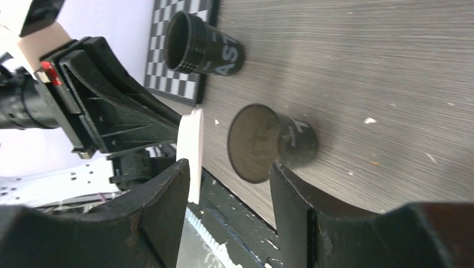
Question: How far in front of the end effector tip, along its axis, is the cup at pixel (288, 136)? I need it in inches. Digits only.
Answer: 3.0

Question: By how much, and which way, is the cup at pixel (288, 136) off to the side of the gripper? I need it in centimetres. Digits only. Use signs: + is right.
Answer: 5.9

